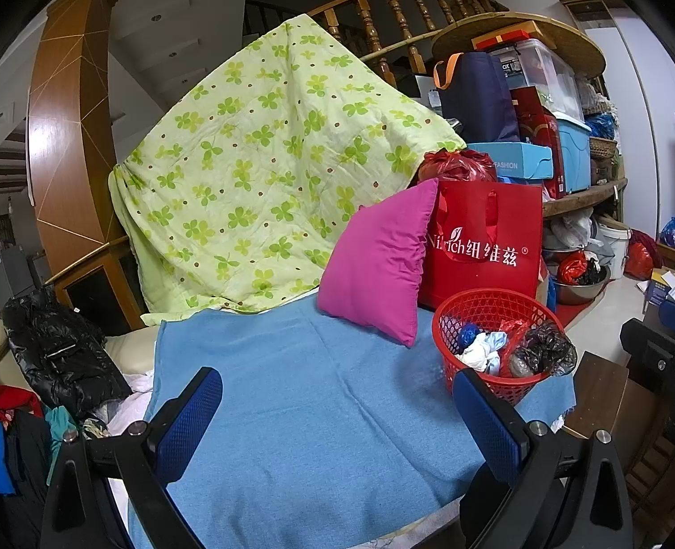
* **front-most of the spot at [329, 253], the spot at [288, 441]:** The spot at [288, 441].
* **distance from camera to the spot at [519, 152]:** 59.2cm.
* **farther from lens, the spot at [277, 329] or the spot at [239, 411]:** The spot at [277, 329].
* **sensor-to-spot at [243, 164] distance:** 108.5cm.
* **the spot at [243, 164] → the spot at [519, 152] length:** 105.3cm.
